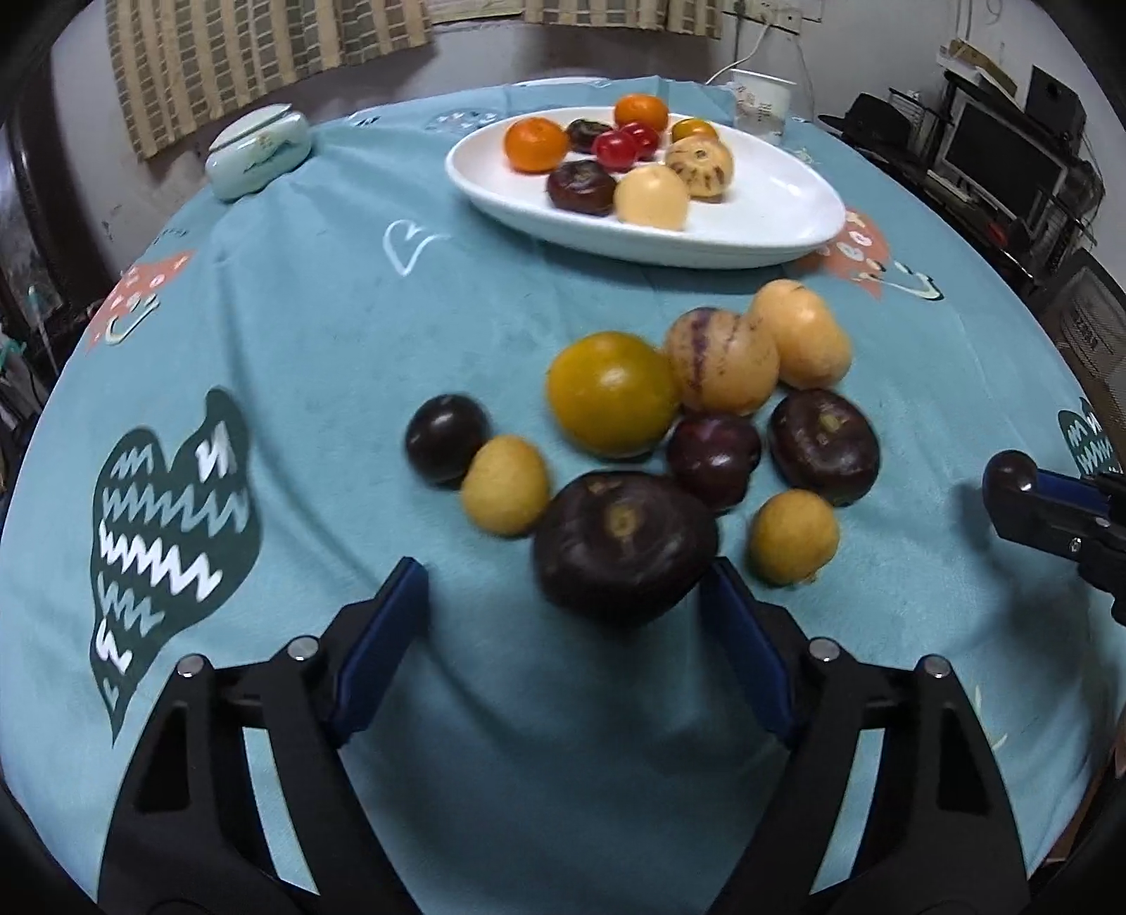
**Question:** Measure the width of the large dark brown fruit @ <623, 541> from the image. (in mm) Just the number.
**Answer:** 42

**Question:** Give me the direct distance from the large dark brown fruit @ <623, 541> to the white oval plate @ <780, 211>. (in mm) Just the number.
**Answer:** 259

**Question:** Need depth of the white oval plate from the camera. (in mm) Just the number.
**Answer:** 233

